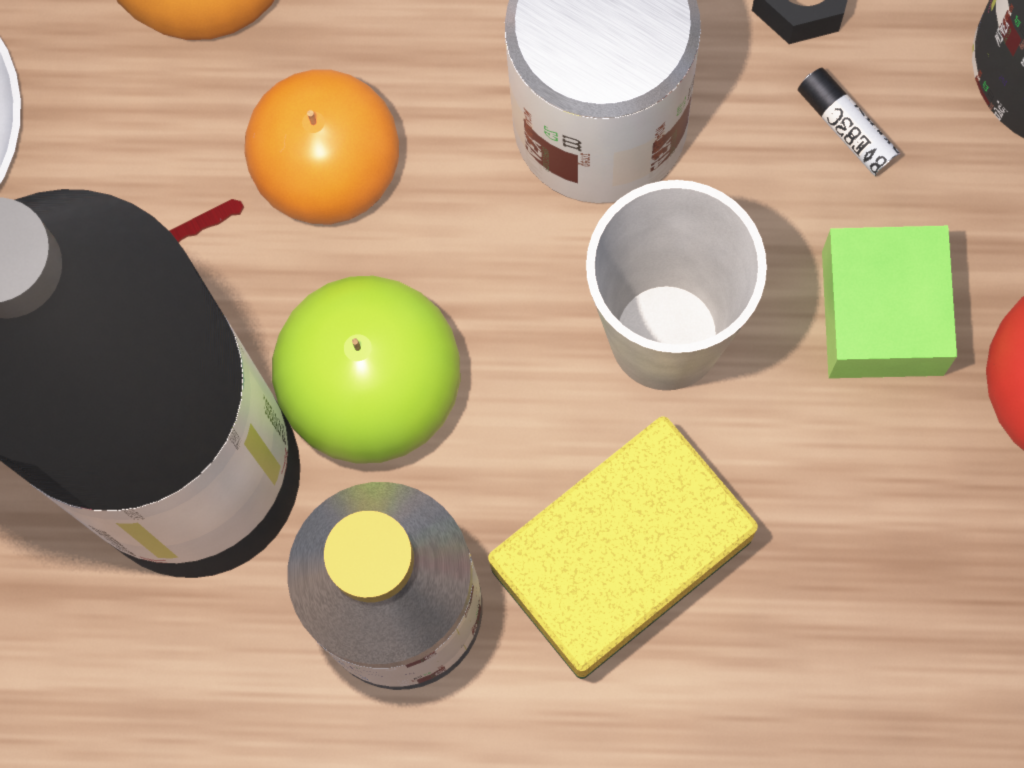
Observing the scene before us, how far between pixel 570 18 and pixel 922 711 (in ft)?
1.00

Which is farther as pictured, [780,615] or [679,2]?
[780,615]

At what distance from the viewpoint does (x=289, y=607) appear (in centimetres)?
87.5

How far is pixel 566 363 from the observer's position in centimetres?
89.5

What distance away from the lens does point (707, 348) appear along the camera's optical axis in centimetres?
79.3

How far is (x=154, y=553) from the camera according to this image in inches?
32.20

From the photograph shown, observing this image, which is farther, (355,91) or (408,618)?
(355,91)

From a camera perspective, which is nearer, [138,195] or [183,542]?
[183,542]

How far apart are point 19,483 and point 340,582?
0.21 metres

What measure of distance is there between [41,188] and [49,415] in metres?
0.31

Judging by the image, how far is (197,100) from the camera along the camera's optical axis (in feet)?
3.04

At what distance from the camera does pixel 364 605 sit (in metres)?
0.75

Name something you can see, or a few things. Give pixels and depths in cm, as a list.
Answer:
- sponge [622,547]: 84.3 cm
- can [601,90]: 80.6 cm

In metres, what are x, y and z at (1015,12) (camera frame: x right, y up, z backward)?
(0.194, 0.143, -0.833)

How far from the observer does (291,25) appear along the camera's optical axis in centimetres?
93.4

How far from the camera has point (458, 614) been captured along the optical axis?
776 millimetres

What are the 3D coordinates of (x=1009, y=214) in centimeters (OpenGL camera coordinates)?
(20.8, 7.1, -90.4)

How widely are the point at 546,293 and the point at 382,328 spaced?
9.8 cm
